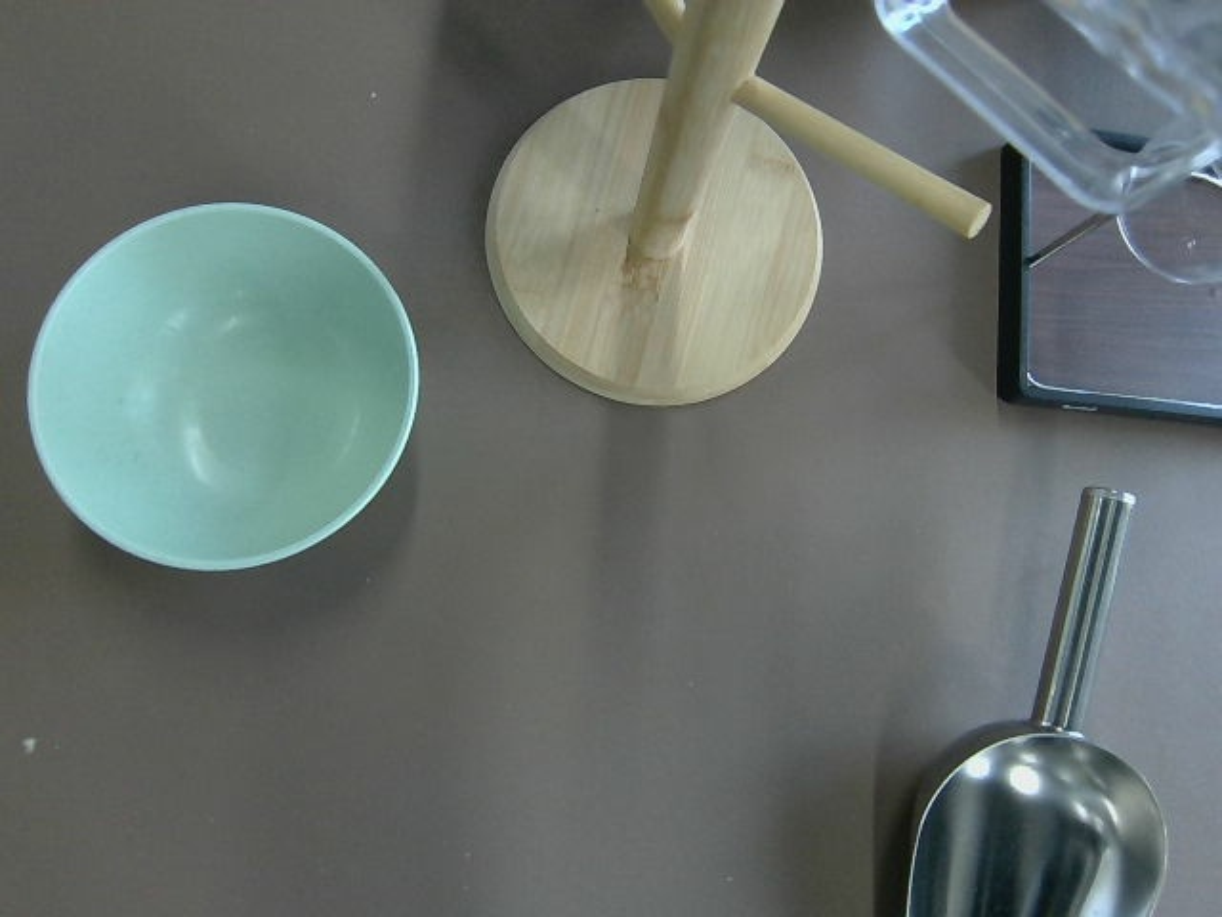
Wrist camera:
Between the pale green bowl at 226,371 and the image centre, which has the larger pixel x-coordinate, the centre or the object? the centre
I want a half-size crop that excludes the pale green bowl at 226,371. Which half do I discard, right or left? left
